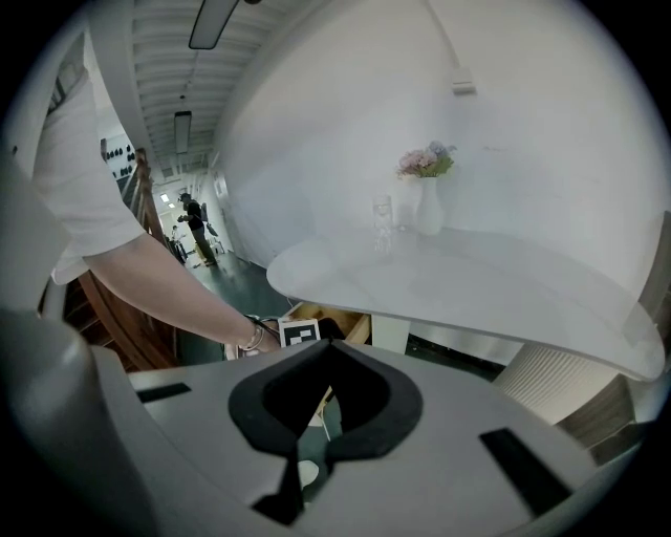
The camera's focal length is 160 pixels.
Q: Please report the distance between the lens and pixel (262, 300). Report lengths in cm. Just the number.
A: 174.7
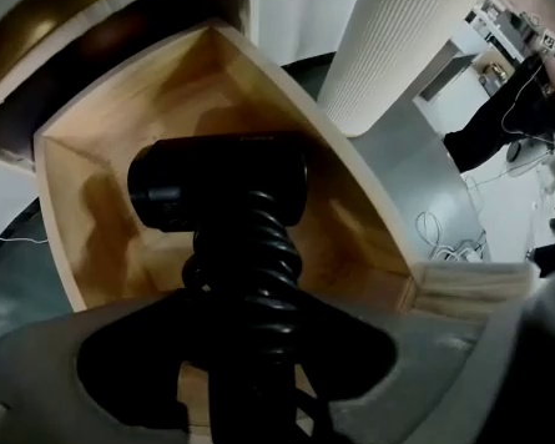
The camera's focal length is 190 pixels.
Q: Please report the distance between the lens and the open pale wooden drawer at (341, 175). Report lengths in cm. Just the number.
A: 13.2
